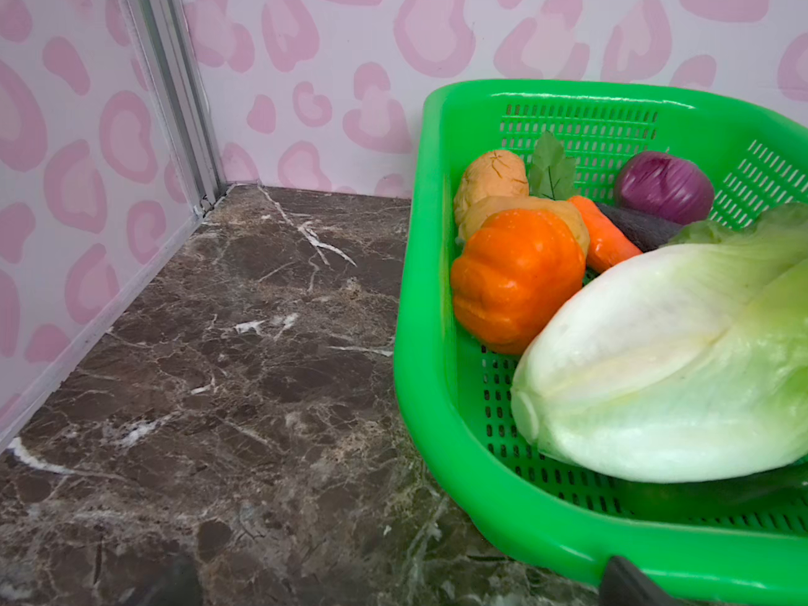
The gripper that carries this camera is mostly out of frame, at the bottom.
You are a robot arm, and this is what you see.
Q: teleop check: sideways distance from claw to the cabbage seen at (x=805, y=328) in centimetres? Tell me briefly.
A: Something like 14.2cm to the right.
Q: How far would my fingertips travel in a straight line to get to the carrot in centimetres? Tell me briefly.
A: 27.0cm.
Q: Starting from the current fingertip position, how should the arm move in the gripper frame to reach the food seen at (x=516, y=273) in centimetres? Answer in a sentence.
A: That's 6.7cm to the right, 1.9cm up and 15.1cm forward.
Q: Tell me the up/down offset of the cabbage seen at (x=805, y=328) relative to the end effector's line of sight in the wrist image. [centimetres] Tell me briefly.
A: 2.8cm up relative to the gripper axis.
